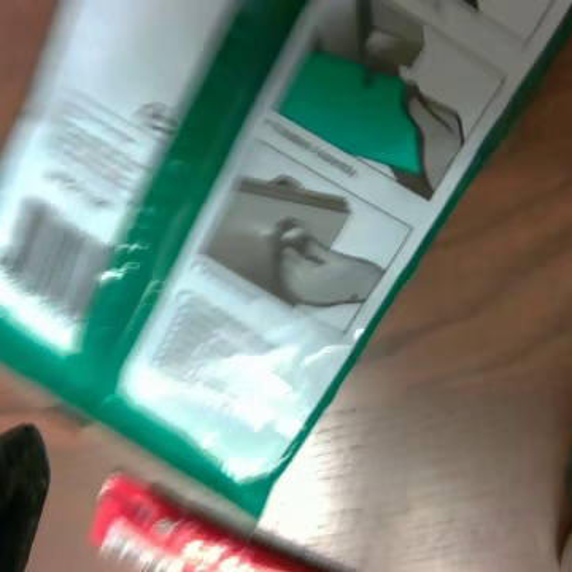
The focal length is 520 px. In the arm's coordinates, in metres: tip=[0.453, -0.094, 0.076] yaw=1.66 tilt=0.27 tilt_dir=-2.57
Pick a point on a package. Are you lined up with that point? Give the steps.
Package: at (186, 267)
Spot straight below the gripper: (329, 352)
Gap right in the image ≈ -0.045 m
Gap up in the image ≈ 0.026 m
Image right, in the arm's axes = (cos(yaw), sin(yaw)) = (cos(1.66), sin(1.66)) = (-0.089, 0.996)
Image up, in the arm's axes = (-sin(yaw), cos(yaw)) = (-0.996, -0.089)
Move = gap right × image right + gap up × image up = -0.045 × (-0.089, 0.996) + 0.026 × (-0.996, -0.089) = (-0.022, -0.047) m
New position = tip + move = (0.453, -0.094) + (-0.022, -0.047) = (0.431, -0.141) m
Distance to move = √((-0.022)² + (-0.047)²) = 0.052 m
Lined up (within 0.02 m)? 0.052 ≥ 0.02, so no
